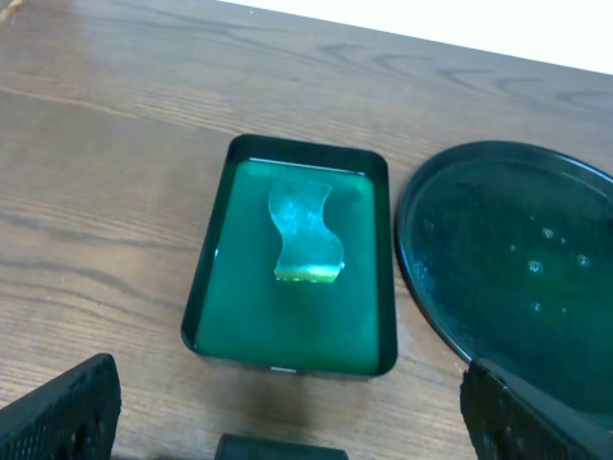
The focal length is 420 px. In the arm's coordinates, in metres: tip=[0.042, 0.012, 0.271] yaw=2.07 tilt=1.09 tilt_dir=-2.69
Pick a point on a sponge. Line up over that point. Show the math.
Sponge: pixel (304, 235)
Going straight down, the gripper lands: below the image
Gap right in the image ≈ 0.038 m
Gap up in the image ≈ 0.222 m
Image right, in the arm's axes = (cos(yaw), sin(yaw)) = (cos(2.07), sin(2.07)) = (-0.479, 0.878)
Image up, in the arm's axes = (-sin(yaw), cos(yaw)) = (-0.878, -0.479)
Move = gap right × image right + gap up × image up = 0.038 × (-0.479, 0.878) + 0.222 × (-0.878, -0.479) = (-0.213, -0.073) m
Target = tip + move = (0.042, 0.012) + (-0.213, -0.073) = (-0.171, -0.061) m
Length of the move = √((-0.213)² + (-0.073)²) = 0.225 m
Lined up before the move (within 0.02 m)? 0.225 ≥ 0.02, so no
